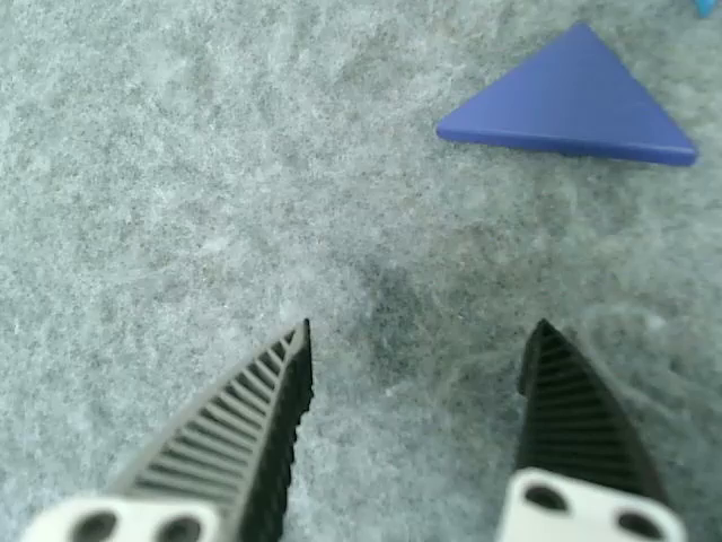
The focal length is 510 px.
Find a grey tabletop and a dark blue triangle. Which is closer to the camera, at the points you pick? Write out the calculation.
Grey tabletop: pixel (169, 169), depth: about 17.1 cm
Dark blue triangle: pixel (575, 95), depth: about 12.6 cm
Compare the depths: 12.6 < 17.1
Answer: dark blue triangle
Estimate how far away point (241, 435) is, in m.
0.09
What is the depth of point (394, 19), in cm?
15.3
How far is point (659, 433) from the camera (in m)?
0.12
